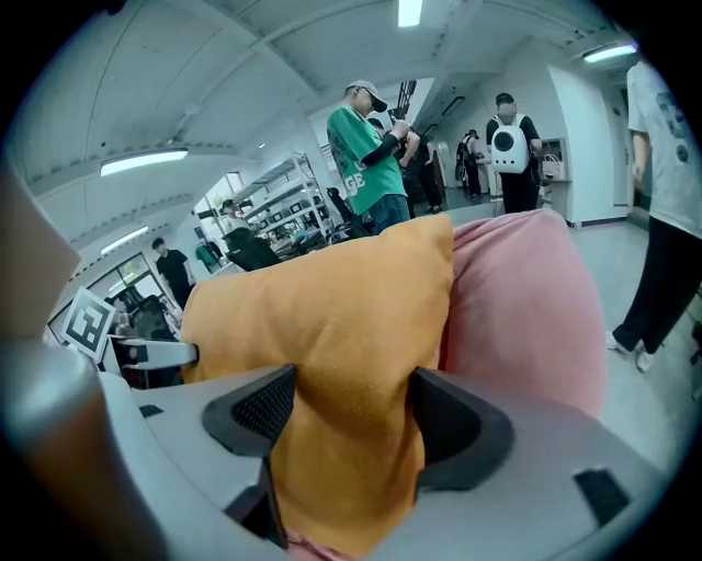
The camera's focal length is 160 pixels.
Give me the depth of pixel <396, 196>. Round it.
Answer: 85 centimeters
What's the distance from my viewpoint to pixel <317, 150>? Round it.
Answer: 225 centimeters
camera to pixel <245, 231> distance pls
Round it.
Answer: 118 centimeters
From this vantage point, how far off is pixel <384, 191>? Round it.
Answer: 83 centimeters
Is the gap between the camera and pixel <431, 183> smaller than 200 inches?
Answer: yes
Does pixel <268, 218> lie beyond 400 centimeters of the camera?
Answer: no
